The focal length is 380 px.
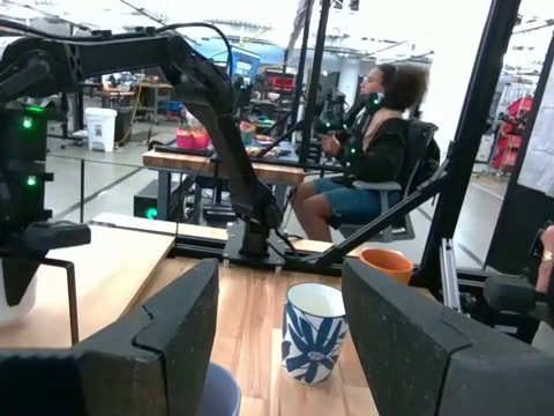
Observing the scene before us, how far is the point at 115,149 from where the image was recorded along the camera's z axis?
516.3 centimetres

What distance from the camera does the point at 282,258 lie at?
2.560 feet

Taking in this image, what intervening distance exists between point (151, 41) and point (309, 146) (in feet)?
5.211

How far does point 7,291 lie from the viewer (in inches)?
14.93

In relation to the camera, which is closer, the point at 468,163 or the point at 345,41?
the point at 468,163

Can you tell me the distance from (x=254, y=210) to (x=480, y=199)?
4040 millimetres

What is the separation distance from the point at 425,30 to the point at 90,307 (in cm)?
481.3

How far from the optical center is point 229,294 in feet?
2.174

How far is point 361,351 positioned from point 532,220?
10.199ft

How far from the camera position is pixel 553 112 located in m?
2.620

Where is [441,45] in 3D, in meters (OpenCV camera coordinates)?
(1.800, -1.783, 4.220)

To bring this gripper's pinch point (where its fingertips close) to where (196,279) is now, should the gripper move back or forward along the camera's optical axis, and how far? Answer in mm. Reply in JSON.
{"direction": "back", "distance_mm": 22}

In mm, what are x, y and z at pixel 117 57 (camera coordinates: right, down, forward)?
(-188, -177, 427)

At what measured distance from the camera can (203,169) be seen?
1.813 meters

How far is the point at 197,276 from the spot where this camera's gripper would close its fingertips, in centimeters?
3.1

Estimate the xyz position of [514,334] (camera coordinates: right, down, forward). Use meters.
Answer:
(0.485, 0.260, 0.792)

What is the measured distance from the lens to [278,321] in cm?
60.3

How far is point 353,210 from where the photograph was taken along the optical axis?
1.942m

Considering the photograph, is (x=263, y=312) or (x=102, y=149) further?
(x=102, y=149)

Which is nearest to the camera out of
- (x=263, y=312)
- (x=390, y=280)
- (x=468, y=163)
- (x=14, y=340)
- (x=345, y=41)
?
(x=390, y=280)

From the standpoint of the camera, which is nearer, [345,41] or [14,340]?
[14,340]

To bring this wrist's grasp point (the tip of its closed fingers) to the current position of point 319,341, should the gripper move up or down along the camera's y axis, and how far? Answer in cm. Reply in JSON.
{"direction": "down", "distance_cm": 14.1}

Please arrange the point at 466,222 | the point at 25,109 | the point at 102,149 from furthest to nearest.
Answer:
the point at 102,149, the point at 466,222, the point at 25,109

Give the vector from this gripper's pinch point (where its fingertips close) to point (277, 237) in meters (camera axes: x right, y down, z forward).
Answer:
(-0.003, 0.048, 0.749)

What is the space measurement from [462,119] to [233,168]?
0.416m

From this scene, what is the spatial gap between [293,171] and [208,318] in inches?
68.04

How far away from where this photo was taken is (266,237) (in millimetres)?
775
